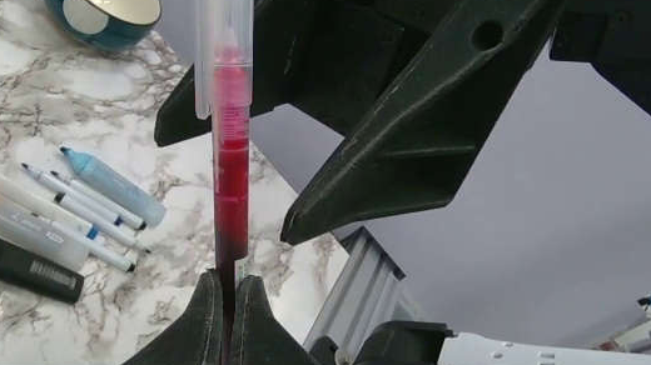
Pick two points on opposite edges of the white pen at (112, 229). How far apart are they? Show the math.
True size ≈ 8.7 cm
Edge pixels: (55, 196), (149, 251)
Size in the image = √((149 − 55)² + (251 − 196)²) = 109 px
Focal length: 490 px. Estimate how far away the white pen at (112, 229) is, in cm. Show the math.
Depth = focal length × true size ÷ size in the image = 490 × 8.7 ÷ 109 = 39.1 cm
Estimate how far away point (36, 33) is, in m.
0.46
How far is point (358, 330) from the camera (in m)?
0.56
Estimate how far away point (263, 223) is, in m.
0.55
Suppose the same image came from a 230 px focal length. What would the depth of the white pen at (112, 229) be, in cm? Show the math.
Depth = focal length × true size ÷ size in the image = 230 × 8.7 ÷ 109 = 18.4 cm
